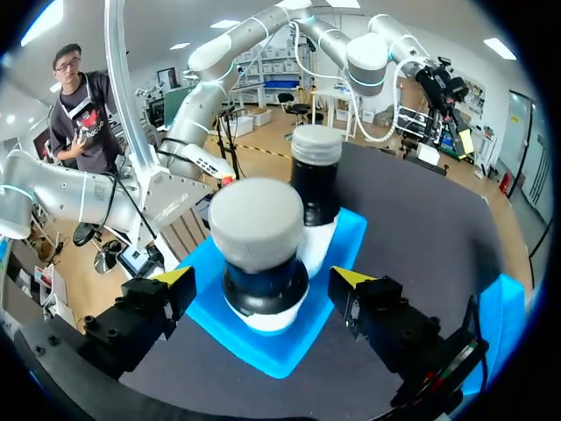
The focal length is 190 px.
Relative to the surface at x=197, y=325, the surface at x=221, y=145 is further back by one hundred twenty-two centimetres.
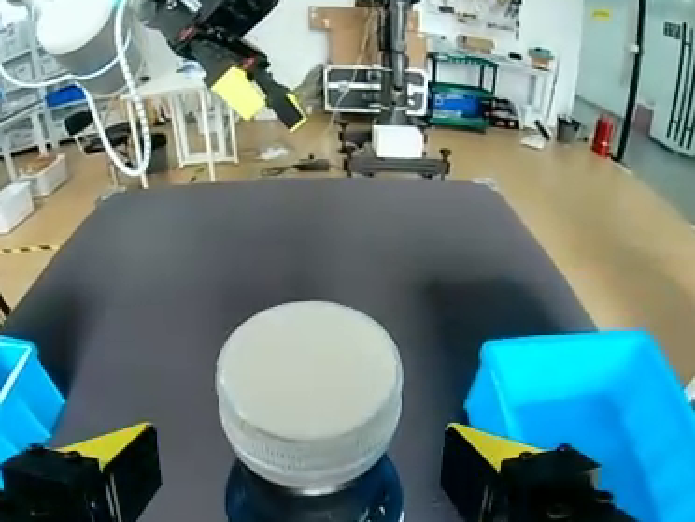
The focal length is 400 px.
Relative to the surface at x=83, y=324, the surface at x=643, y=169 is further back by two hundred eighty-three centimetres.
